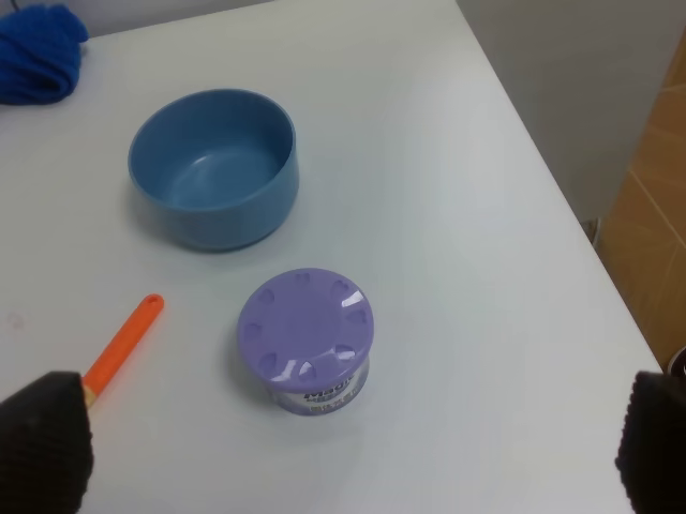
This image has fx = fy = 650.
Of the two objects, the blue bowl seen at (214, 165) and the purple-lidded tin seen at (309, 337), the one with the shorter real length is the purple-lidded tin.
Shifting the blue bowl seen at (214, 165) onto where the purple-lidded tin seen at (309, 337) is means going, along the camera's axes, 3.1 inches right, 4.5 inches down and 5.6 inches back.
